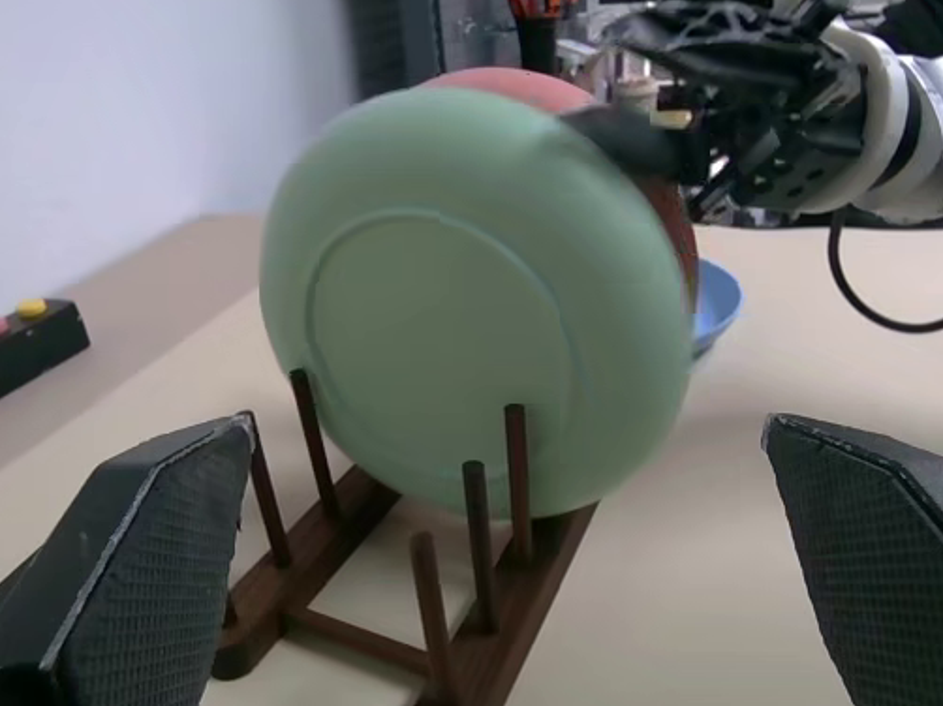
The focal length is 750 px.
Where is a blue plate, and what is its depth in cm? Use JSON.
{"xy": [722, 297], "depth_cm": 50.2}
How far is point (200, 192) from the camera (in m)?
0.89
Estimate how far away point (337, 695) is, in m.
0.28
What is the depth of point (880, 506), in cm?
7.6
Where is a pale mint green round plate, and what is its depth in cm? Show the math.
Pixel: (463, 265)
Edge pixels: (315, 145), (636, 466)
Size in pixels = √((636 − 315)² + (466 − 145)²) = 454 px
Actual size ≈ 17.4 cm
Depth = focal length × actual size / size in pixels = 750 × 17.4 / 454 = 28.7 cm
